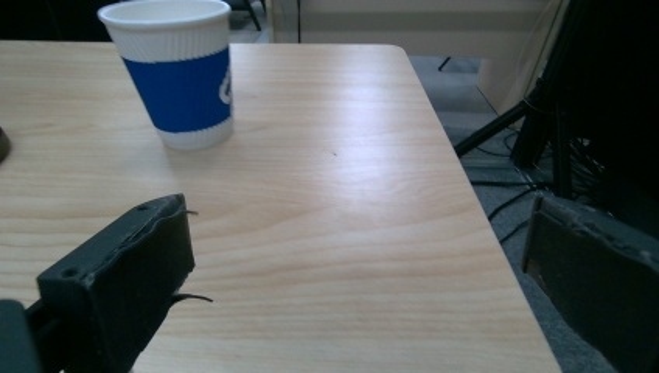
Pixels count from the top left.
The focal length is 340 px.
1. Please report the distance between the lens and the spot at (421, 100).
around 12.9 inches
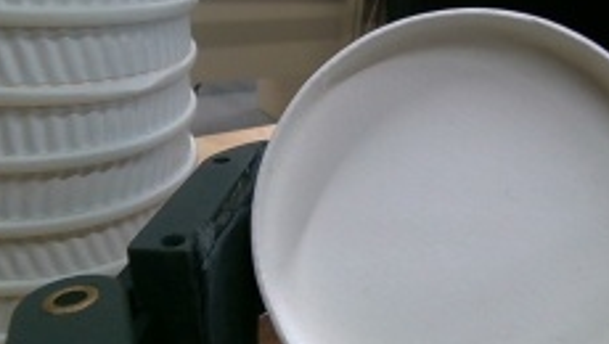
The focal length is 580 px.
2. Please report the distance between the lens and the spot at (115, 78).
around 5.1 inches
